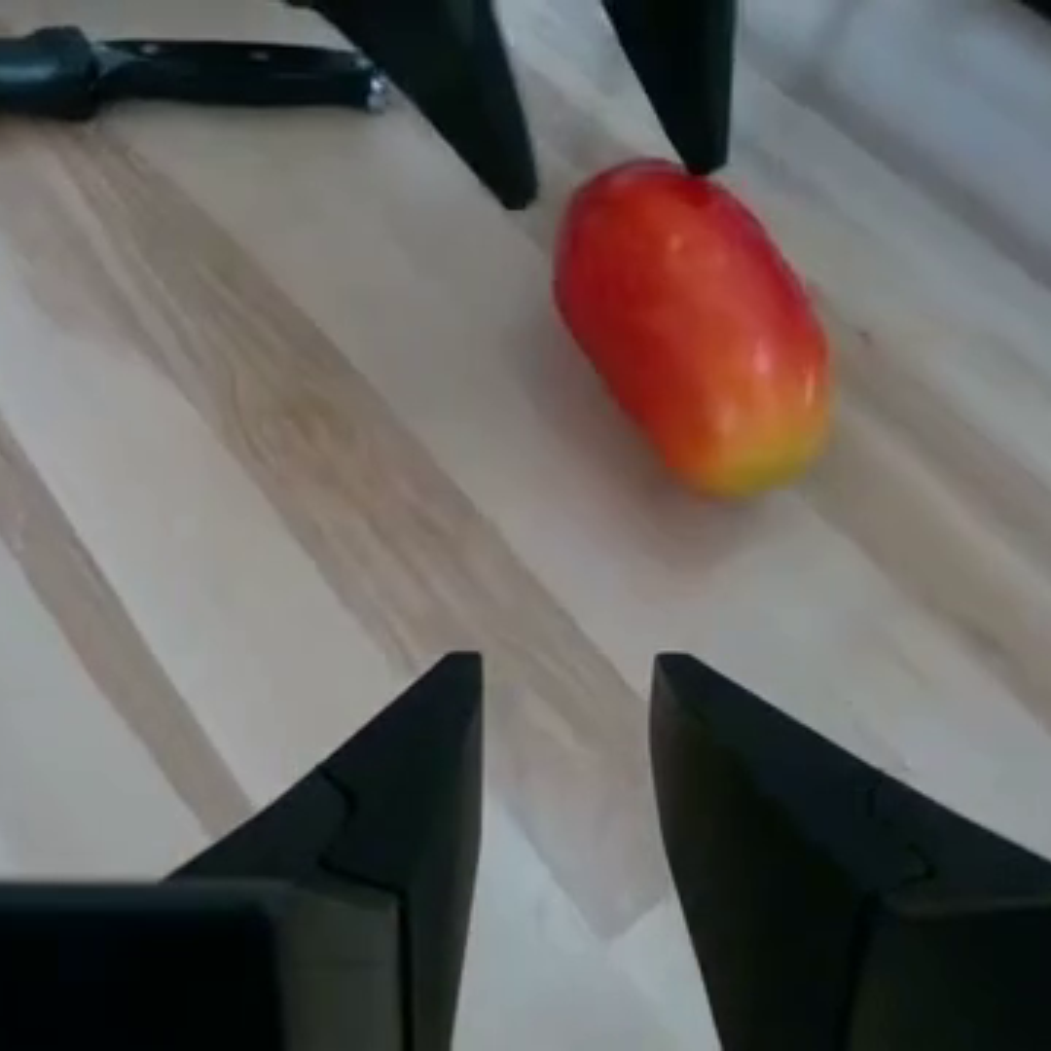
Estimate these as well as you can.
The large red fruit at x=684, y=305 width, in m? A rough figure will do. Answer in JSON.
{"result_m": 0.05}
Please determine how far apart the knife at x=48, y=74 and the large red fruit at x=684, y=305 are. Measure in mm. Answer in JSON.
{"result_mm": 220}
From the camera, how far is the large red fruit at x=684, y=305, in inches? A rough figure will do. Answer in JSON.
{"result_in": 9}
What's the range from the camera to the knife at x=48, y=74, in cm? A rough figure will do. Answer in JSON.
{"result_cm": 30}
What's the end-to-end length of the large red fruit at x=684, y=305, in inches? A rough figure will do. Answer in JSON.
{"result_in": 4}
